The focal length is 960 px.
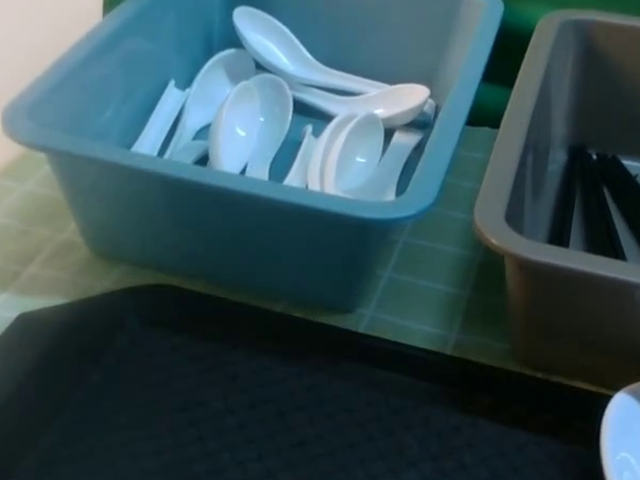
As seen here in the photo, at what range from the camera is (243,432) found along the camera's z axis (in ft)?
1.485

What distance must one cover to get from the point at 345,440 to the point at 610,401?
0.437ft

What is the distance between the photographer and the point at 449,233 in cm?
60.6

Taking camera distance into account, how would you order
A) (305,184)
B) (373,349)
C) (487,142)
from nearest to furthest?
(373,349) < (305,184) < (487,142)

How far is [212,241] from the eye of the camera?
0.511 metres

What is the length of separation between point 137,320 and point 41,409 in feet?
0.268

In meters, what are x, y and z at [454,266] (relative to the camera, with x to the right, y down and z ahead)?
(0.081, 0.016, 0.578)

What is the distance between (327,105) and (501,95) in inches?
5.02

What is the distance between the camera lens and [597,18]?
2.120 feet

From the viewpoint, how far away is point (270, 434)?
0.452 meters

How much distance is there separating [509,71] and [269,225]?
11.54 inches

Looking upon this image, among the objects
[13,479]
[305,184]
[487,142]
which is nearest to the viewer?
[13,479]

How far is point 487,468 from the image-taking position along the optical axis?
0.442 metres

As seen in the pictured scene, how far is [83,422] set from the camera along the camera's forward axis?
0.454 meters

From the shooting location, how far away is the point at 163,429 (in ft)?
1.481

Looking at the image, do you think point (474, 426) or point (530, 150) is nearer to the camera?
point (474, 426)

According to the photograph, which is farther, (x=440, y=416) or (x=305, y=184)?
(x=305, y=184)

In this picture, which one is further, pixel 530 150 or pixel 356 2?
pixel 356 2

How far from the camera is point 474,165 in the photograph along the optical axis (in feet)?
2.222

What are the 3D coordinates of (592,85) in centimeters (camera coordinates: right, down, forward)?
(18.6, -10.5, 67.0)

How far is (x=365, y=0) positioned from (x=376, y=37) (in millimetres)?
27

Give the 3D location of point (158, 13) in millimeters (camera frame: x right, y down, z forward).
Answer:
(-103, -145, 628)

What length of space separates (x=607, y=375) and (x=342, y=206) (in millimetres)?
162
